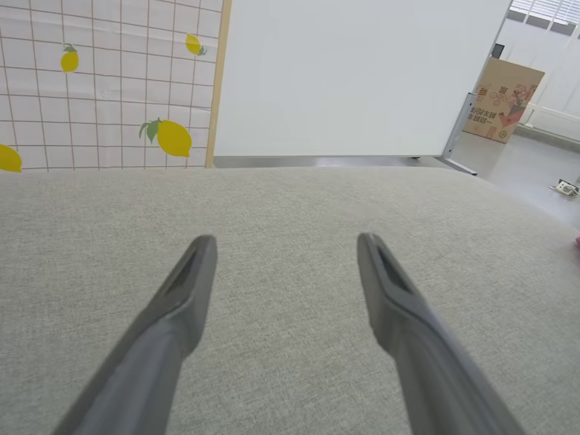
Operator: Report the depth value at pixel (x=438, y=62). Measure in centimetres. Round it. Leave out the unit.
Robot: 129
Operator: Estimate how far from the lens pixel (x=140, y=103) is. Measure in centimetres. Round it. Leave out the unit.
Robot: 73
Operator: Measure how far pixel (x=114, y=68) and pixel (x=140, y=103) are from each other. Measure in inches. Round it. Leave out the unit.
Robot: 3
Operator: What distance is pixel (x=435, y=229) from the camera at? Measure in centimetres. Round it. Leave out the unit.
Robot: 35
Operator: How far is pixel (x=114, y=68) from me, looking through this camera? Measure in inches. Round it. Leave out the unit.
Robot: 27
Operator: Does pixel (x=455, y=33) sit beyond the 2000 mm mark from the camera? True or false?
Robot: false
